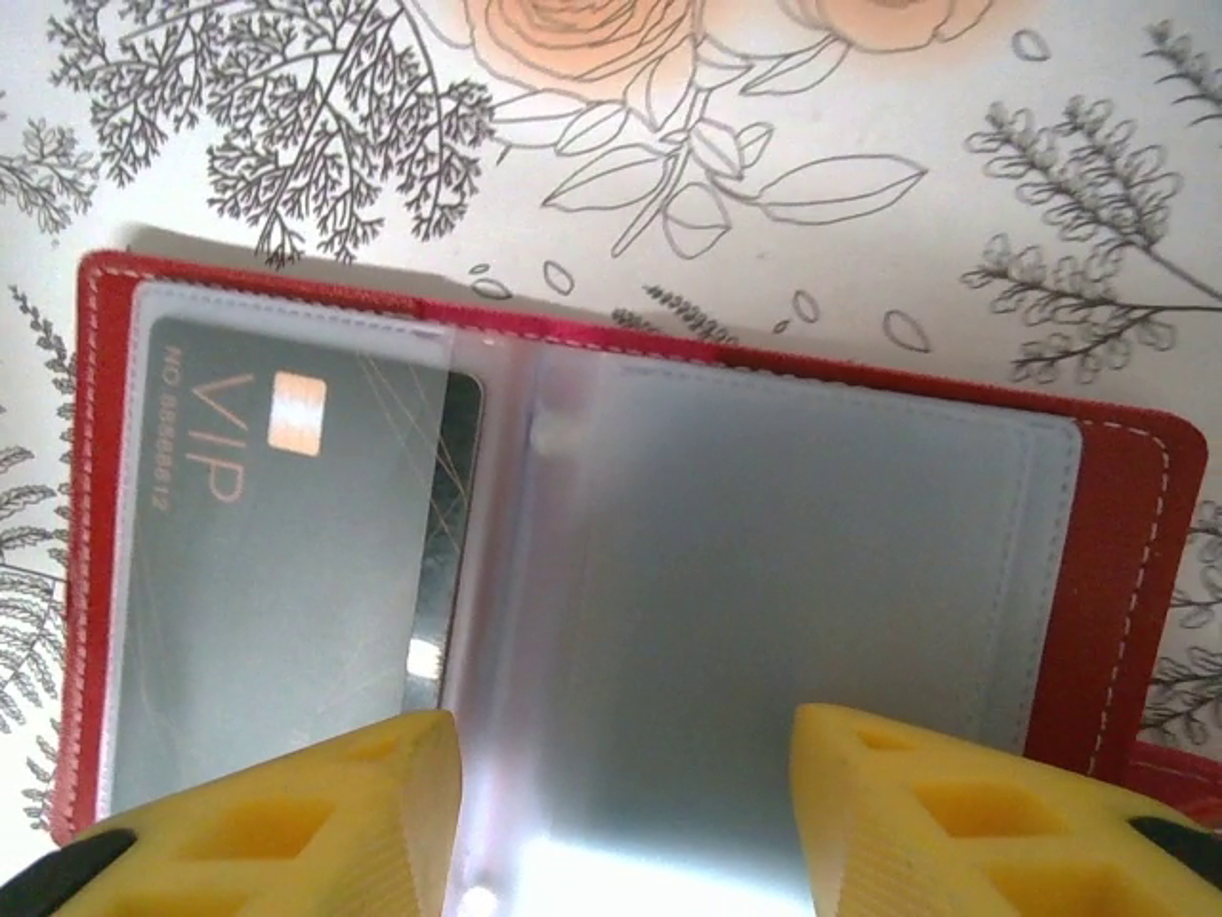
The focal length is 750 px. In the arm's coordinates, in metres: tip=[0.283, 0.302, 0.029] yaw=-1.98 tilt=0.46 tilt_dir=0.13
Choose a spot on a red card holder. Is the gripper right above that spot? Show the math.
Red card holder: at (1142, 457)
Spot straight below the gripper: (641, 715)
Error right in the picture ≈ 0.062 m
Error up in the picture ≈ 0.035 m
Picture right, in the arm's axes = (cos(yaw), sin(yaw)) = (cos(-1.98), sin(-1.98)) = (-0.398, -0.917)
Picture up, in the arm's axes = (-sin(yaw), cos(yaw)) = (0.917, -0.398)
Move = error right × picture right + error up × picture up = 0.062 × (-0.398, -0.917) + 0.035 × (0.917, -0.398) = (0.007, -0.071) m
New position = tip + move = (0.283, 0.302) + (0.007, -0.071) = (0.290, 0.231) m
Distance to move = √(0.007² + (-0.071)²) = 0.071 m
Lined up (within 0.02 m)? 0.071 ≥ 0.02, so no
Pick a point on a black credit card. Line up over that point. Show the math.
Black credit card: at (302, 478)
Spot straight below the gripper: (641, 715)
Error right in the picture ≈ -0.049 m
Error up in the picture ≈ 0.032 m
Picture right, in the arm's axes = (cos(yaw), sin(yaw)) = (cos(-1.98), sin(-1.98)) = (-0.398, -0.917)
Picture up, in the arm's axes = (-sin(yaw), cos(yaw)) = (0.917, -0.398)
Move = error right × picture right + error up × picture up = -0.049 × (-0.398, -0.917) + 0.032 × (0.917, -0.398) = (0.049, 0.032) m
New position = tip + move = (0.283, 0.302) + (0.049, 0.032) = (0.332, 0.334) m
Distance to move = √(0.049² + 0.032²) = 0.059 m
Lined up to begin with (within 0.02 m)? 0.059 ≥ 0.02, so no
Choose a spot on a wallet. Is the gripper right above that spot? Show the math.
Wallet: at (617, 545)
Spot straight below the gripper: (641, 715)
Error right in the picture ≈ -0.002 m
Error up in the picture ≈ 0.023 m
Picture right, in the arm's axes = (cos(yaw), sin(yaw)) = (cos(-1.98), sin(-1.98)) = (-0.398, -0.917)
Picture up, in the arm's axes = (-sin(yaw), cos(yaw)) = (0.917, -0.398)
Move = error right × picture right + error up × picture up = -0.002 × (-0.398, -0.917) + 0.023 × (0.917, -0.398) = (0.022, -0.007) m
New position = tip + move = (0.283, 0.302) + (0.022, -0.007) = (0.305, 0.295) m
Distance to move = √(0.022² + (-0.007)²) = 0.023 m
Lined up (within 0.02 m)? 0.023 ≥ 0.02, so no
